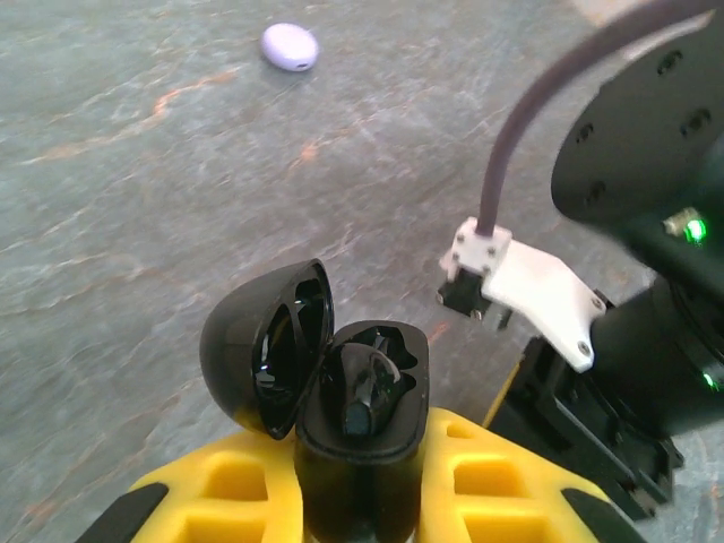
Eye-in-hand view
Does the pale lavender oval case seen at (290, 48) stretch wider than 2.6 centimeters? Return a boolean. True
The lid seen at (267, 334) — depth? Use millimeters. 70 millimeters.
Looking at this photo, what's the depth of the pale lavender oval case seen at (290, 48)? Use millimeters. 381 millimeters.
